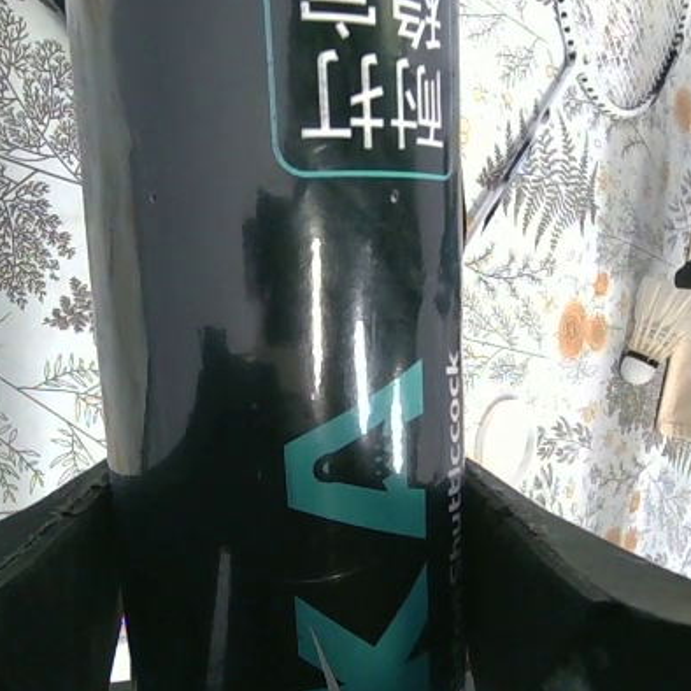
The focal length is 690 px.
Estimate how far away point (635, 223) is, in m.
0.578
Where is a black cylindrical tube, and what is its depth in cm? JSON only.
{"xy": [269, 95], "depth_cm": 9.0}
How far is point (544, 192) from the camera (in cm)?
48.3
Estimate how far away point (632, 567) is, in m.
0.086
